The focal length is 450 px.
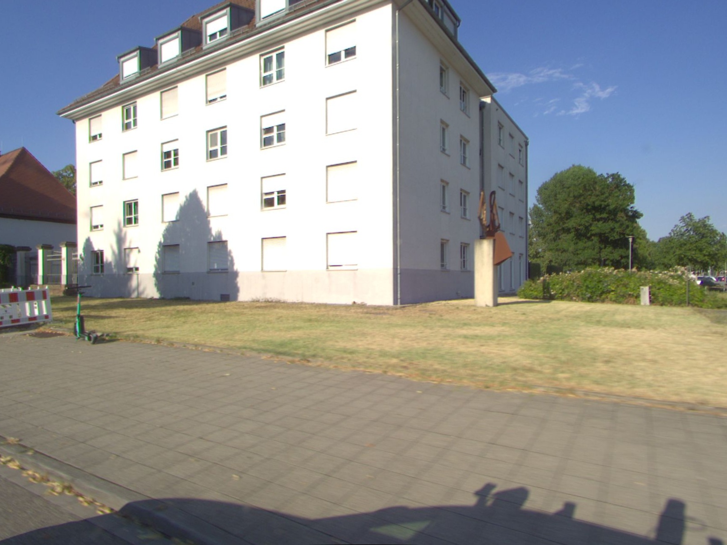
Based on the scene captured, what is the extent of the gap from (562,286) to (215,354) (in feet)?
61.7

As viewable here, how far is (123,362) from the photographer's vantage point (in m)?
7.86

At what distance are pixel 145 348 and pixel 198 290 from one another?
14425 millimetres

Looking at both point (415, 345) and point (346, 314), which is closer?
point (415, 345)

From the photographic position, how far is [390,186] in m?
17.0

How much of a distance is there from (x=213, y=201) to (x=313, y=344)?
637 inches

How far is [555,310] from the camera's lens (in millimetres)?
16683

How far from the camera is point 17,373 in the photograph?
277 inches

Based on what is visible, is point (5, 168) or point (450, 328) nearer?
point (450, 328)

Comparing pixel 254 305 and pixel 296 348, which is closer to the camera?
pixel 296 348

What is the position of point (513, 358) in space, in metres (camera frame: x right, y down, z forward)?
(2.40, 1.32, 7.12)

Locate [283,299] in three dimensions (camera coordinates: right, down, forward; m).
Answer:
(-3.56, 1.16, 19.79)

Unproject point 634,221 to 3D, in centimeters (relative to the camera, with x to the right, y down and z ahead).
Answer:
(4082, -739, 6746)

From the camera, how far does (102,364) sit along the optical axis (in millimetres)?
7692

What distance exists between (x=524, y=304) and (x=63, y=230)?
146 feet

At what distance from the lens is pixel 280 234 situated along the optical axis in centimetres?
1993

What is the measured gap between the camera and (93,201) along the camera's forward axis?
2845cm

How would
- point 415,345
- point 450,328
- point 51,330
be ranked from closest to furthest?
point 415,345
point 450,328
point 51,330

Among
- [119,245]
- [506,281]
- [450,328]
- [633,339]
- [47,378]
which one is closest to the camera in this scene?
[47,378]

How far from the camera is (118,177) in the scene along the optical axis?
26904 millimetres

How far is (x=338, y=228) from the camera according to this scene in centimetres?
1827

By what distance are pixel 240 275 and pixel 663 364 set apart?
18.0m

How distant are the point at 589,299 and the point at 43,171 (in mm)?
50754
